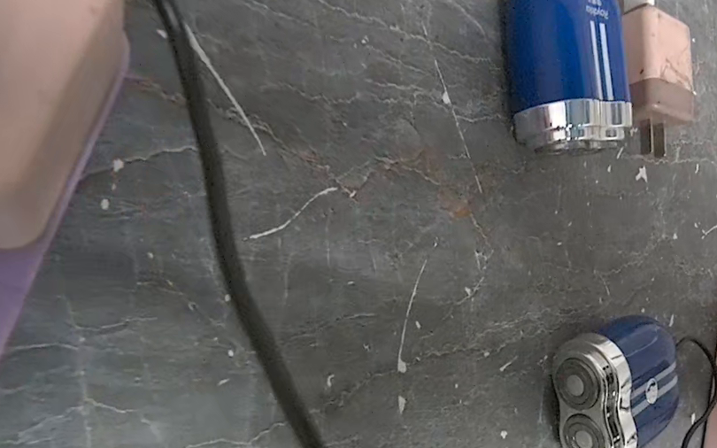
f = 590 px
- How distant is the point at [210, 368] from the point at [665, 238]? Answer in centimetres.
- ~25.5 centimetres
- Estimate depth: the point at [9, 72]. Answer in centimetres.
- ~8.5 centimetres
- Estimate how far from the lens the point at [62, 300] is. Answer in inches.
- ~6.0 inches
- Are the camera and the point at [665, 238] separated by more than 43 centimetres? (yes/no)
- no
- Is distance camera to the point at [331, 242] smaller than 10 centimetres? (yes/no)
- no
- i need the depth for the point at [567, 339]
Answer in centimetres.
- ~25.5 centimetres
